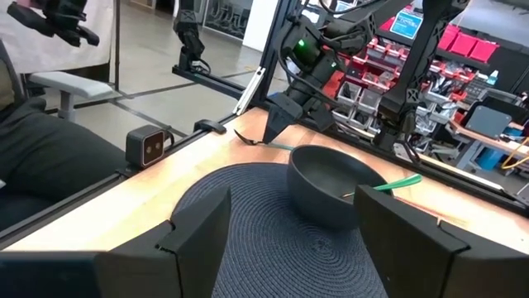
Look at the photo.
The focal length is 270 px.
range to the bowl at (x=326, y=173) from gripper tips = 34 cm.
